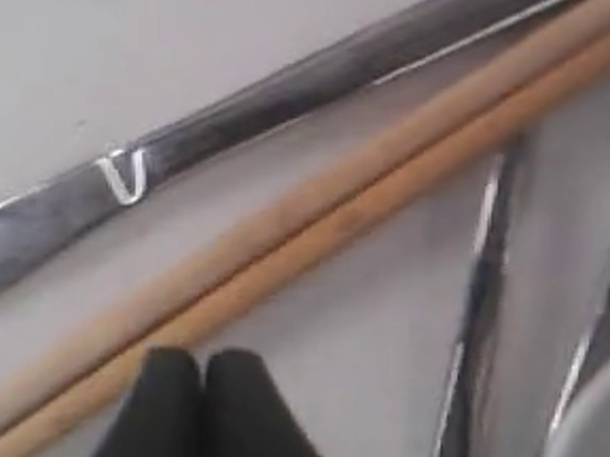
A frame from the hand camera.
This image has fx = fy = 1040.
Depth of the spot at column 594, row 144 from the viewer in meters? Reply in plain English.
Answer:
Roughly 0.208 m.
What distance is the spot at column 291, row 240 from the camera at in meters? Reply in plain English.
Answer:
Close to 0.205 m.
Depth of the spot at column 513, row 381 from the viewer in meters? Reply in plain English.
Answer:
Maybe 0.208 m.
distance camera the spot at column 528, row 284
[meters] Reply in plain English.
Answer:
I'd estimate 0.208 m.
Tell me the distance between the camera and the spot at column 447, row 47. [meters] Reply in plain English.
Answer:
Close to 0.205 m.
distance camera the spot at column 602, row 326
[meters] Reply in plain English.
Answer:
It's 0.209 m away.
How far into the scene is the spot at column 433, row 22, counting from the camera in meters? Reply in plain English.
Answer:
Approximately 0.203 m.
